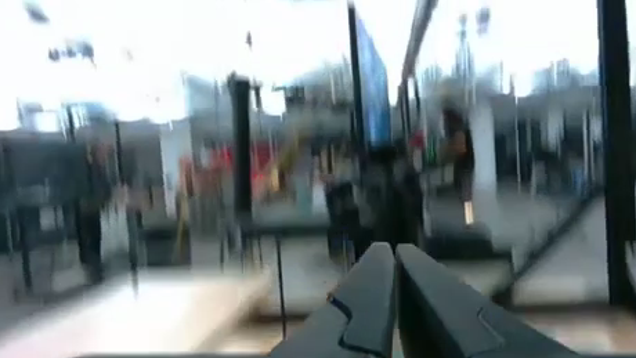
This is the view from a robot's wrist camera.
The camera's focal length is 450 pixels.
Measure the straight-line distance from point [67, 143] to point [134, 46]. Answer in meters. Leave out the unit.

0.93

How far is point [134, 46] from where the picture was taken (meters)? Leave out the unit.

3.69

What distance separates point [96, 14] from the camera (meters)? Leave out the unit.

3.71

